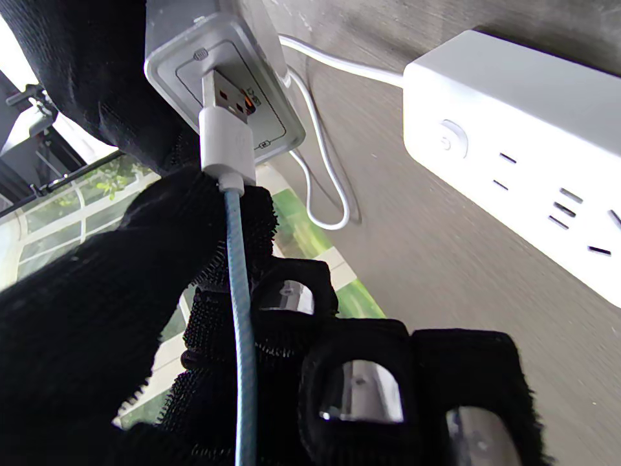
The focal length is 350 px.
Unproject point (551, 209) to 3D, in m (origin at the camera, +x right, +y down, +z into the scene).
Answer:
(0.077, -0.007, 0.119)

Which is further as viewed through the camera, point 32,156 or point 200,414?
point 32,156

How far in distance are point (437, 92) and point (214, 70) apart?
0.084 meters

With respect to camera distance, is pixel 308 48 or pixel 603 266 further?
pixel 308 48

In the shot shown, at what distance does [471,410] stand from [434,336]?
0.058ft

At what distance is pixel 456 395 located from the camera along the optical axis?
0.217 feet

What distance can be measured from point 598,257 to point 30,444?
14.5cm

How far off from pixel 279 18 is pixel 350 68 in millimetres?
179

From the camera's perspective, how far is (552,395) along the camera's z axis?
0.225 m

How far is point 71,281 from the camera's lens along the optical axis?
0.057m

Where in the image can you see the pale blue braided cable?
(240, 337)

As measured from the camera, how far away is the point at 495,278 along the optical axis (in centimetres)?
22.2

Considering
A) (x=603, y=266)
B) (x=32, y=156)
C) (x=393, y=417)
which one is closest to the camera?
(x=393, y=417)

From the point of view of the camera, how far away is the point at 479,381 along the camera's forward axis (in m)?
0.068

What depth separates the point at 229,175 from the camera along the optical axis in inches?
4.02

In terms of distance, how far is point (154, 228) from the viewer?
7.6 cm

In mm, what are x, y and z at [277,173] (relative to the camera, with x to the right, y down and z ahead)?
(-73, -130, 778)

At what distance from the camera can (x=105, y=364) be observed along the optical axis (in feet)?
0.178

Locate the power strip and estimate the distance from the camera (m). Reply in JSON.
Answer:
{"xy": [554, 162], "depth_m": 0.110}
